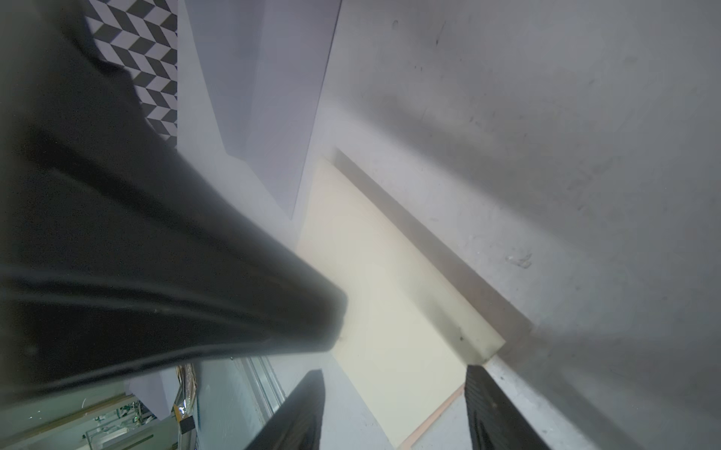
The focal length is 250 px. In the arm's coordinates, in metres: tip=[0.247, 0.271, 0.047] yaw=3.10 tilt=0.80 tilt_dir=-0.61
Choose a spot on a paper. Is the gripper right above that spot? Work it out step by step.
Paper: pixel (389, 272)
Spot straight below the gripper: (427, 337)
Offset right in the picture ≈ -0.022 m
Offset up in the picture ≈ 0.026 m
Picture right, in the arm's axes = (cos(yaw), sin(yaw)) = (cos(3.10), sin(3.10)) = (-0.999, 0.042)
Picture up, in the arm's axes = (-sin(yaw), cos(yaw)) = (-0.042, -0.999)
Move = offset right × picture right + offset up × picture up = -0.022 × (-0.999, 0.042) + 0.026 × (-0.042, -0.999) = (0.021, -0.027) m
Target = tip + move = (0.247, 0.271) + (0.021, -0.027) = (0.268, 0.244) m
Length of the move = √(0.021² + (-0.027)²) = 0.034 m
Lined up (within 0.02 m)? 0.034 ≥ 0.02, so no
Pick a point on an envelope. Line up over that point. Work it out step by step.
Envelope: pixel (270, 98)
Spot straight below the gripper: (427, 337)
Offset right in the picture ≈ -0.142 m
Offset up in the picture ≈ 0.142 m
Picture right, in the arm's axes = (cos(yaw), sin(yaw)) = (cos(3.10), sin(3.10)) = (-0.999, 0.042)
Picture up, in the arm's axes = (-sin(yaw), cos(yaw)) = (-0.042, -0.999)
Move = offset right × picture right + offset up × picture up = -0.142 × (-0.999, 0.042) + 0.142 × (-0.042, -0.999) = (0.136, -0.148) m
Target = tip + move = (0.247, 0.271) + (0.136, -0.148) = (0.383, 0.123) m
Length of the move = √(0.136² + (-0.148)²) = 0.201 m
Lined up to begin with (within 0.02 m)? 0.201 ≥ 0.02, so no
